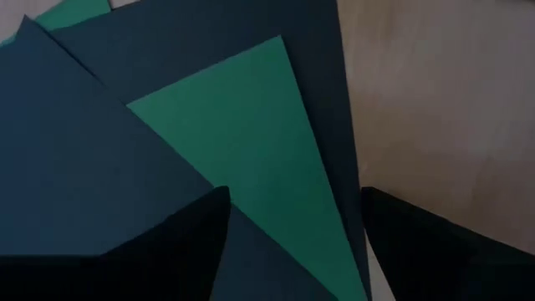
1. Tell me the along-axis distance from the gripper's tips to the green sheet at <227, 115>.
The green sheet at <227, 115> is 2.4 centimeters ahead.
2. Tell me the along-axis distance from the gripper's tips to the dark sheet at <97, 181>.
The dark sheet at <97, 181> is 3.3 centimeters ahead.
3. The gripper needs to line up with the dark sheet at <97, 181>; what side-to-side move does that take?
About 10.3 centimeters left, I think.
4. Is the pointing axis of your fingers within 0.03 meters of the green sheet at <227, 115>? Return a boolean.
false
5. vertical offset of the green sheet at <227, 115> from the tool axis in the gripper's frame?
Shift 3.0 centimeters up.
